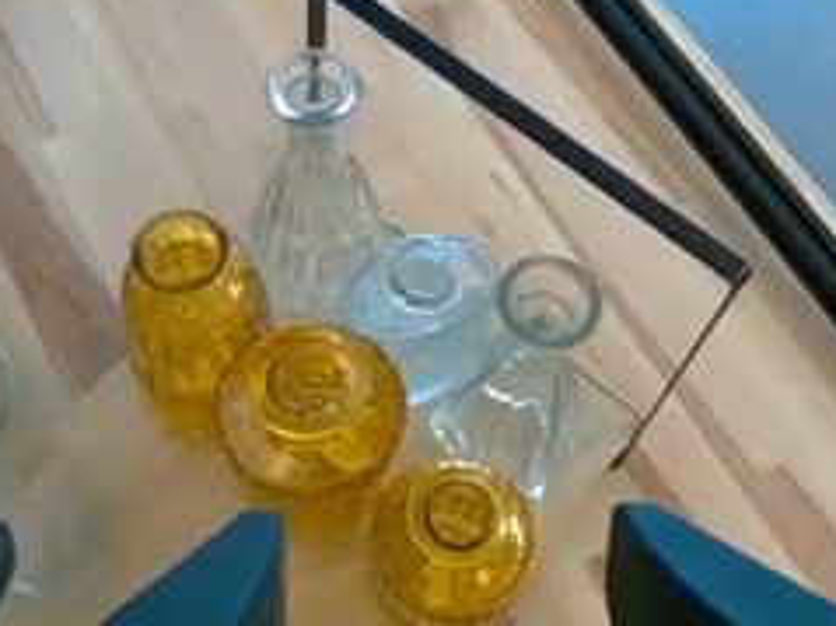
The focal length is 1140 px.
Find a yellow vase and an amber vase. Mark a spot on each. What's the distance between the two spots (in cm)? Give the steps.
Yellow vase: pixel (449, 533), depth ≈ 39.4 cm
Amber vase: pixel (309, 393), depth ≈ 41.6 cm
Offset across the image ≈ 6.8 cm
Depth offset = 41.6 - 39.4 = 2.2 cm
Straight-line distance = sqrt(offset across the image^2 + depth offset^2) = sqrt(6.8^2 + 2.2^2) = 7.1 cm
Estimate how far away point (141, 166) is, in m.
0.622
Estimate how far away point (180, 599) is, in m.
0.082
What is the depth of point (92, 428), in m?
0.511
